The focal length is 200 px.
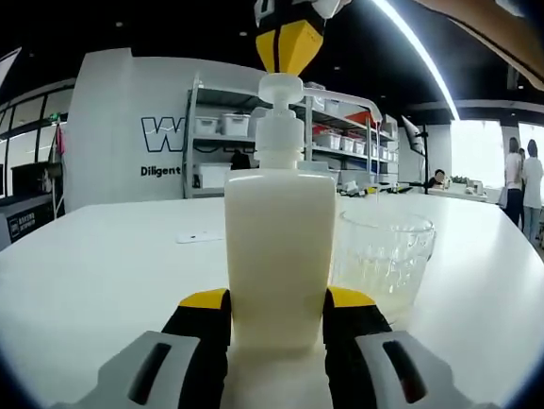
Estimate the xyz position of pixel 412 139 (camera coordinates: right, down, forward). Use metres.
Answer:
(1.351, -0.627, 1.487)

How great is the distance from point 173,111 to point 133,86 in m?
0.73

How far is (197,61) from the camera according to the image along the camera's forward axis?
2.12 m

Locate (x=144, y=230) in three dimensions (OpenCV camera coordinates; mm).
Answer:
(-279, 56, 369)

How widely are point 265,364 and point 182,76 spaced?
2.95 m

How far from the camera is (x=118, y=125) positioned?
1761 millimetres

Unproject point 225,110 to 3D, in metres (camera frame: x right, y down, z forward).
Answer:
(-0.623, -1.249, 2.406)

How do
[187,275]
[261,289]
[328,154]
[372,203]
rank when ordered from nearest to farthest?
[261,289]
[187,275]
[372,203]
[328,154]

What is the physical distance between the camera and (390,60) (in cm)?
206.7

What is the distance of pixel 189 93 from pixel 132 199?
154.6 cm

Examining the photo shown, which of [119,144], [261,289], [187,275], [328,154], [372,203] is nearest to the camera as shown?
[261,289]

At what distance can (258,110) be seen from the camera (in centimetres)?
215.7

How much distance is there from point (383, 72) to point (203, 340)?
3.82 meters

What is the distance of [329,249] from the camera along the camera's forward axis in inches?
3.82

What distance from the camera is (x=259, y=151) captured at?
0.372ft

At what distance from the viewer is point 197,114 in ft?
7.33

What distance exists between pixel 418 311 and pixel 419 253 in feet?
0.25

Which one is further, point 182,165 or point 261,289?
point 182,165

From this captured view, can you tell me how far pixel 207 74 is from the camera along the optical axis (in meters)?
2.24

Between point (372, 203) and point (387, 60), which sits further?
point (387, 60)

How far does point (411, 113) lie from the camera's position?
3652mm

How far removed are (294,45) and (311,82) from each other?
9.614 ft
